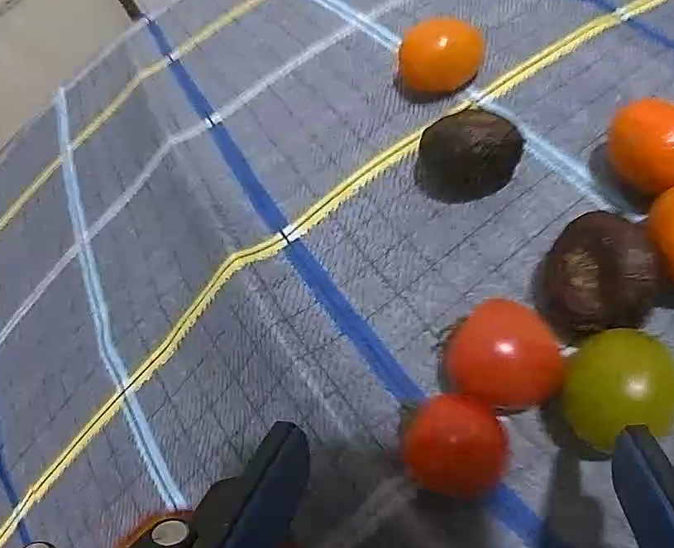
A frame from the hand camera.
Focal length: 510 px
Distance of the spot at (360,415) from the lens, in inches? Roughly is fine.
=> 6
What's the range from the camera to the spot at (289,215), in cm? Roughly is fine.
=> 22
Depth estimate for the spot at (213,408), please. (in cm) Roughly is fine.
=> 19
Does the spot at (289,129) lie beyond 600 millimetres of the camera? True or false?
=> false
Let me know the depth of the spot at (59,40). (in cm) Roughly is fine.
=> 68
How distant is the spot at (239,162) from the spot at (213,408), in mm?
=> 121
